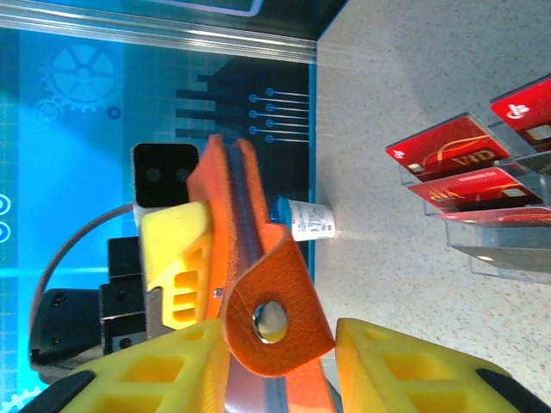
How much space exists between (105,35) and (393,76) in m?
0.593

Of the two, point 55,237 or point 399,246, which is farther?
point 55,237

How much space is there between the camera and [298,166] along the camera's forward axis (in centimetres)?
80.2

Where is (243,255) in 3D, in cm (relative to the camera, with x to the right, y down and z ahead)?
(-1.0, 1.3, 9.7)

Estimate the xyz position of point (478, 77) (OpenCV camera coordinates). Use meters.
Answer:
(0.193, -0.126, 0.319)

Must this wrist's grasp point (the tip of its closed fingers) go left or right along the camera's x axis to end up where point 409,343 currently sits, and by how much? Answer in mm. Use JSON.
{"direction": "right", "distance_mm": 27}

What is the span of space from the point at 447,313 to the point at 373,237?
0.168 meters

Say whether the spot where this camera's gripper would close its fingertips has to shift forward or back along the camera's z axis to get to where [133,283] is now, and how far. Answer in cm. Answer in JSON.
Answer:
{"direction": "forward", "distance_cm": 8.9}

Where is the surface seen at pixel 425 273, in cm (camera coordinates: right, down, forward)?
(17.3, 7.3, 38.9)

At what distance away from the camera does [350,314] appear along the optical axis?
0.567m

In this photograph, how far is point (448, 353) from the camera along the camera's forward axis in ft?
0.227

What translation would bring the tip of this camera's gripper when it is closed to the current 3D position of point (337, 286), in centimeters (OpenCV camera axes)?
(11.1, 10.7, 52.5)

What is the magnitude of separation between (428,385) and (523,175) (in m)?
0.179

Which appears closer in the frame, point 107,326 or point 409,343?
point 409,343

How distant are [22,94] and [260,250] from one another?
0.793m

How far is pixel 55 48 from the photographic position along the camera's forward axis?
26.71 inches

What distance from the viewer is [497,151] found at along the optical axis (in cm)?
19.9

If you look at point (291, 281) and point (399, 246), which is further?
point (399, 246)

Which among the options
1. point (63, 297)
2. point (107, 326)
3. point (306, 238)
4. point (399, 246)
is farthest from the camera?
point (306, 238)

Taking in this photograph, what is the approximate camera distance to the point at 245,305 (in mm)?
85

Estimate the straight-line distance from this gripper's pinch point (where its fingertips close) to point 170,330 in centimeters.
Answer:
7.7

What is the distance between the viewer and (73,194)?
2.251 ft

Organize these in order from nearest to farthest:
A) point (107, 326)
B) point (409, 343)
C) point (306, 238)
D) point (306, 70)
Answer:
point (409, 343)
point (107, 326)
point (306, 238)
point (306, 70)

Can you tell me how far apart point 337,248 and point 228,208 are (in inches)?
21.21

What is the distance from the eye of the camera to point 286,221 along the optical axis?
599 millimetres

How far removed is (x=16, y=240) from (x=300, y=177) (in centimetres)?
60.6

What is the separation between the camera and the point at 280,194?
79.2cm
